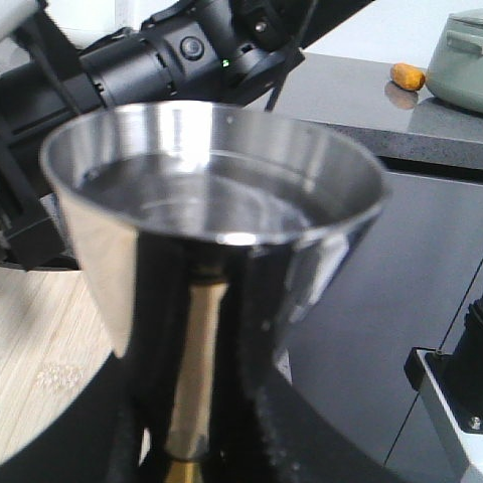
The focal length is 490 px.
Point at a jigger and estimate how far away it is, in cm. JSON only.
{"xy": [215, 216], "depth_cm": 11.3}
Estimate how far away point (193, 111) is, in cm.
10.9
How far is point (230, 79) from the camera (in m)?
0.28
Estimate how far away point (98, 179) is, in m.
0.10
